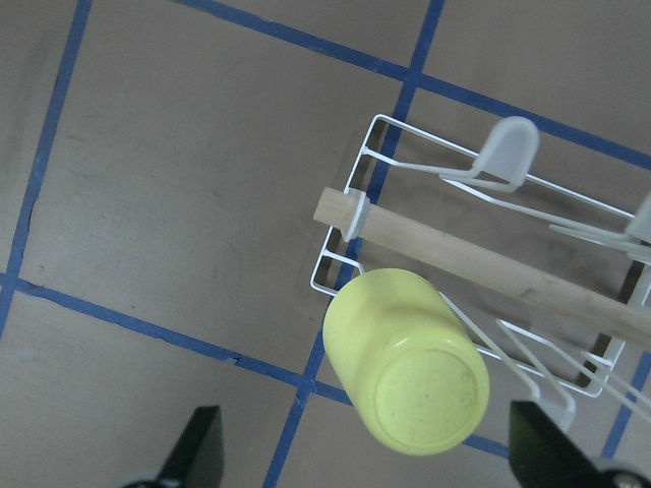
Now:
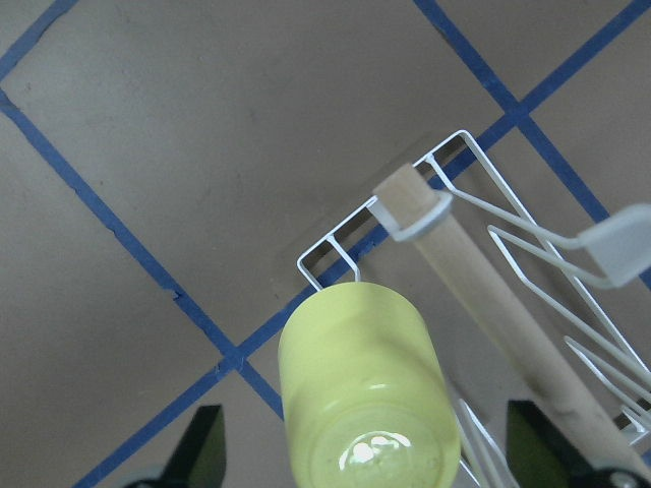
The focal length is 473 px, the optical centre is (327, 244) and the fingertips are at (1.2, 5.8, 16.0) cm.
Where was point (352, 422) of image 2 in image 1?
[393, 377]
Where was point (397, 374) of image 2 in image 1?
[408, 328]
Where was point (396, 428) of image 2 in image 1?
[425, 365]
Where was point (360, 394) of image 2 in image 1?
[389, 355]
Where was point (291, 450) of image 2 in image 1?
[364, 420]
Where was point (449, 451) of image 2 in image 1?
[472, 363]
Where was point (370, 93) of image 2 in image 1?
[293, 126]
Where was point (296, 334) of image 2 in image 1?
[331, 339]
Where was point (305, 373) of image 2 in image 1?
[348, 362]
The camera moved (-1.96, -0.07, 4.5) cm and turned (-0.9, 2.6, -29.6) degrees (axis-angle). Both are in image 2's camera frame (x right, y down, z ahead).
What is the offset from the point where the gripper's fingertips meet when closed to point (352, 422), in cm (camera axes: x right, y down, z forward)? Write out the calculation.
Same point in image 1: (393, 377)
Lens distortion: small
Corrected for the turn = (393, 377) rotated by (0.9, -2.6, 29.6) degrees = (300, 379)
Shift in x = 300 - 352 = -52 px
Pixels from centre = 300 - 327 = -27 px
Depth = (focal length · move right - pixels from centre · move ahead) / shift = (473 · (-1.96) - (-27) · 4.5) / (-52) = (-927.08 - (-121.5)) / (-52) = -805.58 / (-52) = 15.5 cm
Right of the camera = (x - centre x) · depth / focal length = (352 - 327) · 15.5 / 473 = 0.8 cm
Down from the camera = (y - centre y) · depth / focal length = (422 - 244) · 15.5 / 473 = 5.8 cm
Offset = (right, down, depth) - fingertips = (0.8, 5.8, 15.5) - (1.2, 5.8, 16.0) = (-0.4, 0.0, -0.5) cm
Between the fingers? yes
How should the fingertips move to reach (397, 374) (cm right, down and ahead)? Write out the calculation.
Same point in image 1: (408, 328)
Lens distortion: small
Corrected for the turn = (408, 328) rotated by (0.9, -2.6, 29.6) degrees = (337, 344)
Shift in x = 337 - 397 = -60 px
Pixels from centre = 337 - 327 = 10 px
Depth = (focal length · move right - pixels from centre · move ahead) / shift = (473 · (-1.96) - 10 · 4.5) / (-60) = (-927.08 - 45) / (-60) = -972.08 / (-60) = 16.2 cm
Right of the camera = (x - centre x) · depth / focal length = (397 - 327) · 16.2 / 473 = 2.4 cm
Down from the camera = (y - centre y) · depth / focal length = (374 - 244) · 16.2 / 473 = 4.5 cm
Offset = (right, down, depth) - fingertips = (2.4, 4.5, 16.2) - (1.2, 5.8, 16.0) = (1.2, -1.3, 0.2) cm
Between the fingers? maybe
